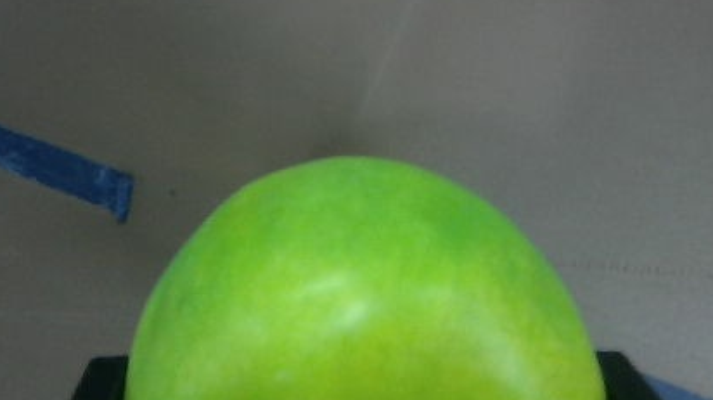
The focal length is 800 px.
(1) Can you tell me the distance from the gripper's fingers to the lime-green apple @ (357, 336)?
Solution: Around 1.5 inches to the lime-green apple @ (357, 336).
